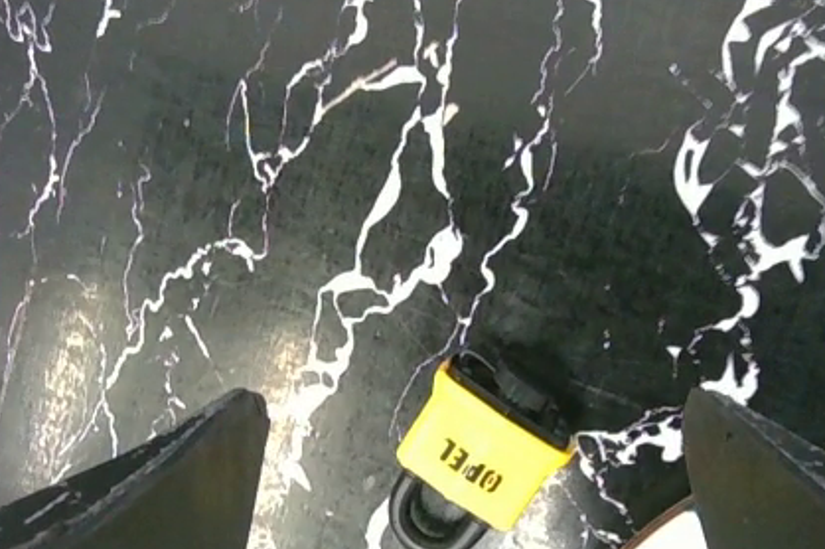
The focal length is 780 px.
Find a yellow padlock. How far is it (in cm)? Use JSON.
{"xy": [486, 439], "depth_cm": 23.8}
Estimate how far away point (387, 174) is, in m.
0.273
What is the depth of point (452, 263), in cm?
26.9
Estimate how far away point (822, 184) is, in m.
0.248
